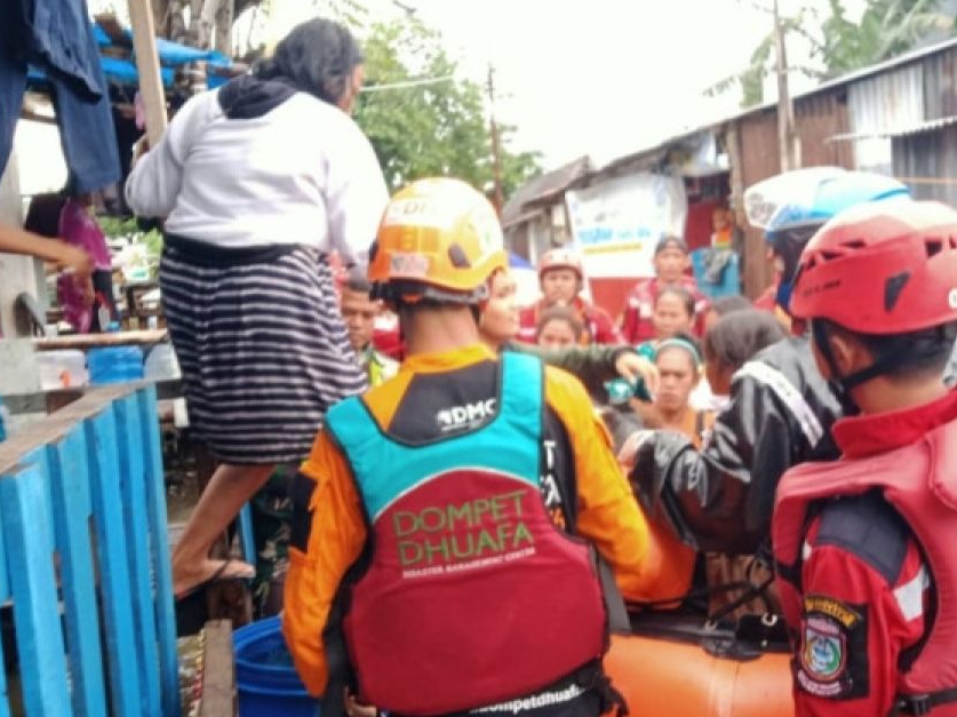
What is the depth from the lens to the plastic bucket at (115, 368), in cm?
702.0
